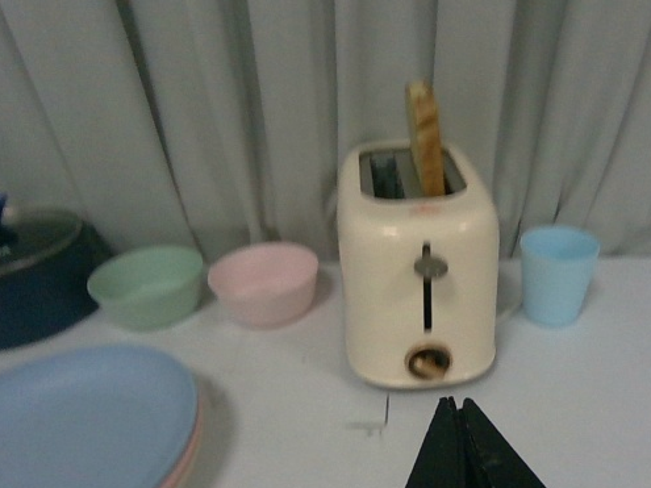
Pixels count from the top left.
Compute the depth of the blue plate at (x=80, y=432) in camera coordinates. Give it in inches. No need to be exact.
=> 17 in.
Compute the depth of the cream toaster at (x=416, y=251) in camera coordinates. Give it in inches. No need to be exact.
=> 15 in.
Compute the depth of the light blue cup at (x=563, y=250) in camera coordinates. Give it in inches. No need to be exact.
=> 21 in.
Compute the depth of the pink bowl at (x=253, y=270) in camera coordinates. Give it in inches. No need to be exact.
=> 24 in.
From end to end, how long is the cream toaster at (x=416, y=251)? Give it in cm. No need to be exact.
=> 21 cm.
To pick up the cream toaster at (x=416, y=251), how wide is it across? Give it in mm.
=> 122 mm.
